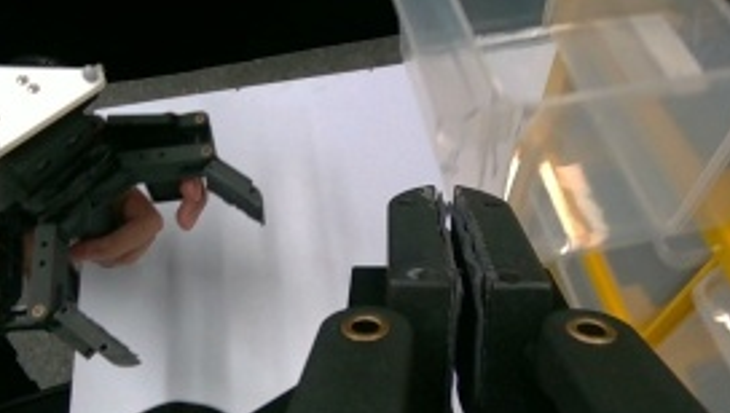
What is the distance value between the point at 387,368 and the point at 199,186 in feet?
0.947

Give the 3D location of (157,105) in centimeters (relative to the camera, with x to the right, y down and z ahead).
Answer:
(-18.2, -8.9, 51.6)

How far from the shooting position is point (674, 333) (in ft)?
0.792

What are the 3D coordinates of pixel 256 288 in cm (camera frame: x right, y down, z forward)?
(-7.8, 5.9, 42.5)

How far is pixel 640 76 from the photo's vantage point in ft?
0.634

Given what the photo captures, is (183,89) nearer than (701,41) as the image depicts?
No

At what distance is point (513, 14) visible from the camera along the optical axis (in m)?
0.244

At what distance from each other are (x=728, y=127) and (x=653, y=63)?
1.88 inches

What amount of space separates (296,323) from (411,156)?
0.170 m

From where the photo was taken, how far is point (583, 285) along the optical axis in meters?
0.305

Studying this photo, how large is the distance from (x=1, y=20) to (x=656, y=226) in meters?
1.223

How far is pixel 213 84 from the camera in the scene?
128.0 centimetres

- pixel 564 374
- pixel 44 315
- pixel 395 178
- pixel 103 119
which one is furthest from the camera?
pixel 395 178

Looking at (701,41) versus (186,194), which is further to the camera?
(186,194)

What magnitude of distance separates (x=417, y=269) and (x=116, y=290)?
0.394 metres

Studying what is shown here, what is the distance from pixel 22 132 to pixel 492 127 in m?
0.220

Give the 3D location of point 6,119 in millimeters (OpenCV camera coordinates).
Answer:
(-154, -38, 255)

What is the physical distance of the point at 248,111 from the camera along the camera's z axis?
0.516 m

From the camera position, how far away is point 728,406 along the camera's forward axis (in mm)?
215

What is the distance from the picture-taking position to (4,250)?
27.8 cm

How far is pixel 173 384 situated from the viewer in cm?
38.7

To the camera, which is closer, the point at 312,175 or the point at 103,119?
the point at 103,119

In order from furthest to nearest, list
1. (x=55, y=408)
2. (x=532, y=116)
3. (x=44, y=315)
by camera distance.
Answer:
(x=55, y=408), (x=44, y=315), (x=532, y=116)
